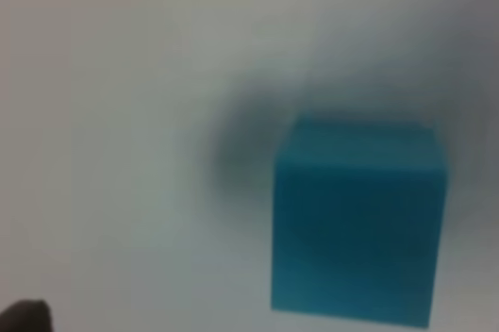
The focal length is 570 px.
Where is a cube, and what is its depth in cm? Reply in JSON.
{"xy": [357, 221], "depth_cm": 13.4}
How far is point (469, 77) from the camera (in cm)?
15.4
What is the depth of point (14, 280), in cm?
20.7
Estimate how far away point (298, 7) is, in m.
0.160
